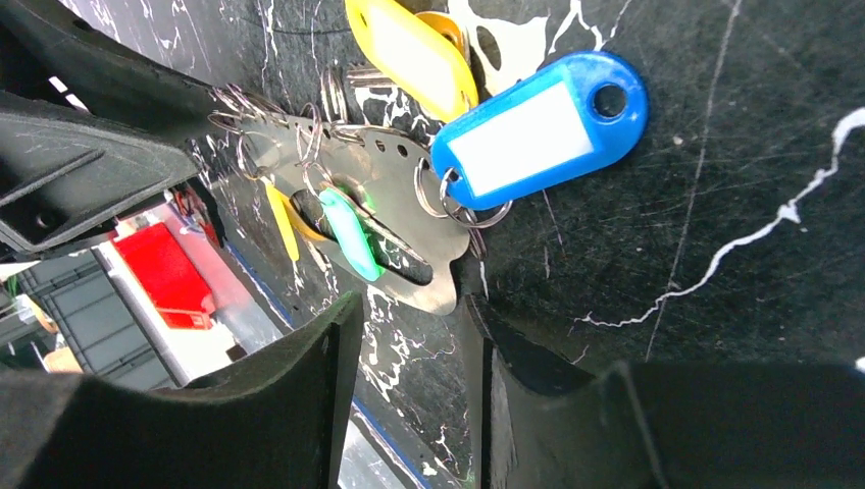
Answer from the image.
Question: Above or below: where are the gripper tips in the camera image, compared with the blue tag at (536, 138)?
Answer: Below

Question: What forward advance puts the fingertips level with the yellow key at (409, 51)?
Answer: 23mm

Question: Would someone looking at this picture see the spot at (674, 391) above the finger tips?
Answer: No

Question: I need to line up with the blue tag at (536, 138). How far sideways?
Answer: Right by 29mm

